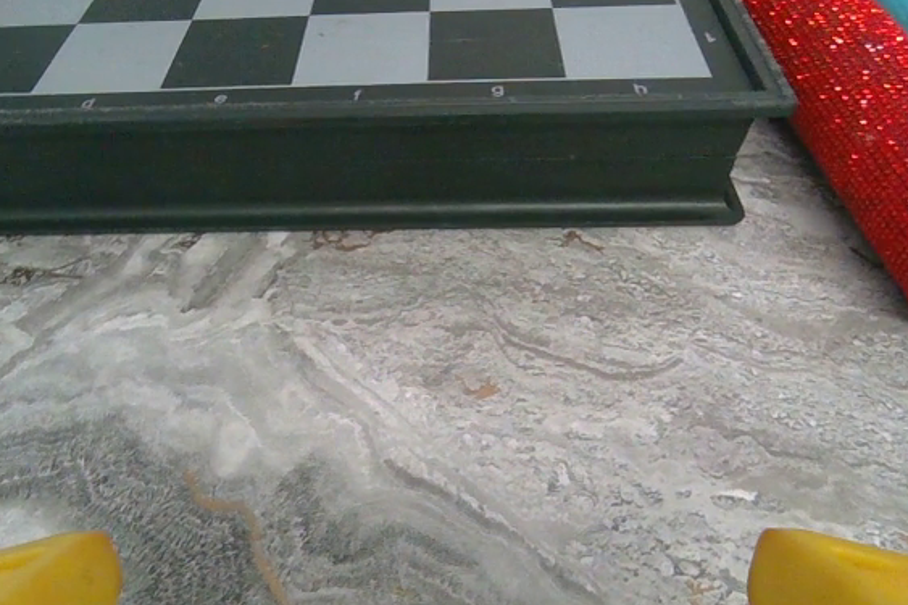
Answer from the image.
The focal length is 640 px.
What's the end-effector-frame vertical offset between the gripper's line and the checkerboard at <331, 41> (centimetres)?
From the hand camera's perspective, the checkerboard at <331, 41> is offset from the gripper centerline by 6.9 cm up.

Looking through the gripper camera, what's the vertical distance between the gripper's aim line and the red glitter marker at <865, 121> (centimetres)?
The vertical component of the red glitter marker at <865, 121>'s offset from the gripper axis, in the wrist image, is 4.8 cm up.

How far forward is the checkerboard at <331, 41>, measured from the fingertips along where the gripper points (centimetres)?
To be level with the checkerboard at <331, 41>, the gripper must still advance 15.0 cm.

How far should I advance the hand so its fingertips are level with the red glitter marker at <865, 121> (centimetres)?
Counting only the direction the gripper points, the red glitter marker at <865, 121> is ahead of the jaw tips by 12.3 cm.

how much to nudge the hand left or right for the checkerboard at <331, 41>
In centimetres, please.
Relative to the jaws, the side-to-side position of the checkerboard at <331, 41> is 3.1 cm to the left.

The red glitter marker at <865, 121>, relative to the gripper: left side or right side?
Aligning the TCP with the red glitter marker at <865, 121> requires a shift to the right.

